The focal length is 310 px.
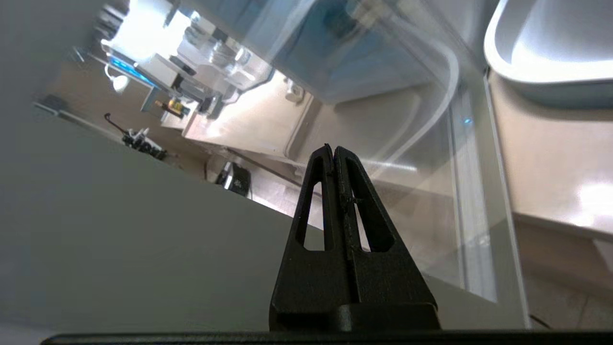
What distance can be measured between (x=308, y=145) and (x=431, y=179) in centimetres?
36.4

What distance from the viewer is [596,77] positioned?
0.300m

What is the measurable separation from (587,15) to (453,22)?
0.156m

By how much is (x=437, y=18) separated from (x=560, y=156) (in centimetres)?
22.5

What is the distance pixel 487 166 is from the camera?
0.413 meters

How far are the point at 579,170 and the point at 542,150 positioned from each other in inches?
1.81

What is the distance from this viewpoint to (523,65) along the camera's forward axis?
1.368ft

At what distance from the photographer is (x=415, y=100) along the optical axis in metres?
0.564

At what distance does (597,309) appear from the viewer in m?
0.779

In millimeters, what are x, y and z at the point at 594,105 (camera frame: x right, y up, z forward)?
(303, 73, 327)

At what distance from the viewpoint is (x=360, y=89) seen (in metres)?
0.674

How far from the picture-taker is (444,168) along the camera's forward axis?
46.8cm

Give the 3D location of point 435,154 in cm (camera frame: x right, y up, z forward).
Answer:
(20.1, 3.1, 48.9)

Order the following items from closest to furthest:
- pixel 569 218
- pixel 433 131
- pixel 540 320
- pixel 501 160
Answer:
pixel 569 218
pixel 501 160
pixel 433 131
pixel 540 320

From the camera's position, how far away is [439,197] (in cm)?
45.5

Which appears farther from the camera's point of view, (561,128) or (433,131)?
(433,131)

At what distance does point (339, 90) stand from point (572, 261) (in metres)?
0.642

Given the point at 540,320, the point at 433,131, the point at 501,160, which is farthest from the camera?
the point at 540,320

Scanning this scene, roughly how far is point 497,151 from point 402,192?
0.155 m

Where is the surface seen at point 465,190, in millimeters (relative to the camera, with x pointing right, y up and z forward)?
(217, -22, 425)

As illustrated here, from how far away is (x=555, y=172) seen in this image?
34.7cm

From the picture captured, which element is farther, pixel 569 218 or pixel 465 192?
pixel 465 192

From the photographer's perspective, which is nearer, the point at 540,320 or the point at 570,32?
the point at 570,32
